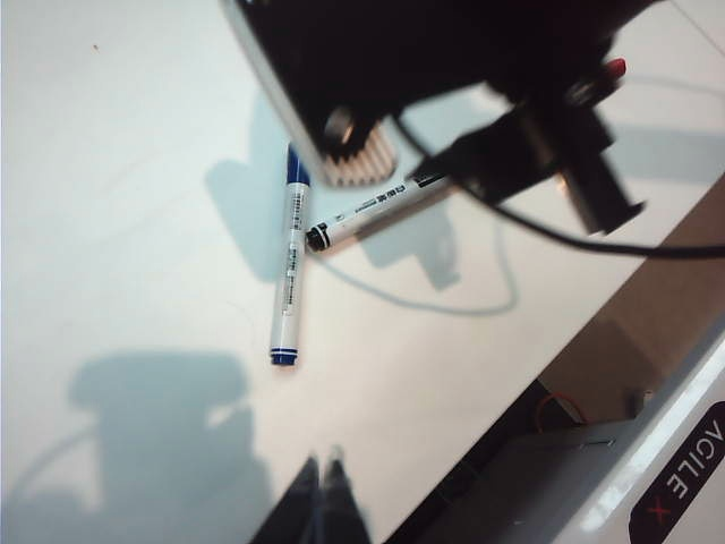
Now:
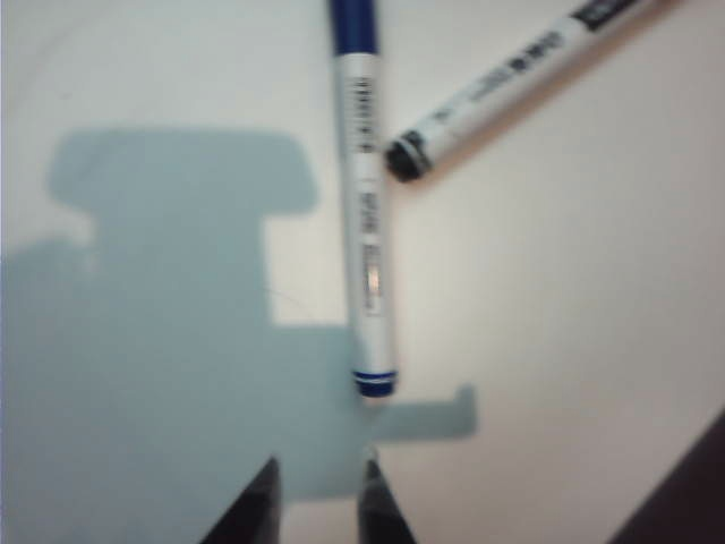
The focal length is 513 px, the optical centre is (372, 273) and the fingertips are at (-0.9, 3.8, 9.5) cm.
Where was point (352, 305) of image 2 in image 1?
[276, 311]
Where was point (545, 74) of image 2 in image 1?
[394, 204]
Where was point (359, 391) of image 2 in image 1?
[273, 360]
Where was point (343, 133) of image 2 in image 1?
[285, 220]
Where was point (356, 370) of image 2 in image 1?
[273, 347]
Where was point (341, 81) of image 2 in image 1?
[288, 195]
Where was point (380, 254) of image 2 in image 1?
[295, 281]
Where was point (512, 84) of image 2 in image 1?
[377, 206]
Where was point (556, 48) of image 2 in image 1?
[401, 192]
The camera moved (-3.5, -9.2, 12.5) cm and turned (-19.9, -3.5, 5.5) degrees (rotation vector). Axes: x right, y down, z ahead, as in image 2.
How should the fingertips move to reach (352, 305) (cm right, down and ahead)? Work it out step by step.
In image 1: (276, 311)
Lens distortion: small
Corrected for the turn = (276, 311) rotated by (19.9, 3.5, -5.5) degrees = (301, 138)
Shift in y = 138 - 305 = -167 px
Pixels from centre = 138 - 273 = -135 px
Depth = (focal length * move down - pixels from centre * move ahead) / shift = (513 * (-9.2) - (-135) * 12.5) / (-167) = (-4719.6 - (-1687.5)) / (-167) = -3032.1 / (-167) = 18.2 cm
Right of the camera = (x - centre x) * depth / focal length = (352 - 372) * 18.2 / 513 = -0.7 cm
Down from the camera = (y - centre y) * depth / focal length = (305 - 273) * 18.2 / 513 = 1.1 cm
From the fingertips = (right, down, depth) - fingertips = (-0.7, 1.1, 18.2) - (-0.9, 3.8, 9.5) = (0.2, -2.7, 8.7) cm
Between the fingers? no
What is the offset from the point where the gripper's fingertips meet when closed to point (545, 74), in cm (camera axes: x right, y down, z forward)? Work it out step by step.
In image 1: (394, 204)
Lens distortion: small
Corrected for the turn = (394, 204) rotated by (19.9, 3.5, -5.5) degrees = (413, 1)
Shift in x = 413 - 545 = -132 px
Pixels from centre = 413 - 372 = 41 px
Depth = (focal length * move right - pixels from centre * move ahead) / shift = (513 * (-3.5) - 41 * 12.5) / (-132) = (-1795.5 - 512.5) / (-132) = -2308 / (-132) = 17.5 cm
Right of the camera = (x - centre x) * depth / focal length = (545 - 372) * 17.5 / 513 = 5.9 cm
Down from the camera = (y - centre y) * depth / focal length = (74 - 273) * 17.5 / 513 = -6.8 cm
From the fingertips = (right, down, depth) - fingertips = (5.9, -6.8, 17.5) - (-0.9, 3.8, 9.5) = (6.8, -10.6, 8.0) cm
Between the fingers? no
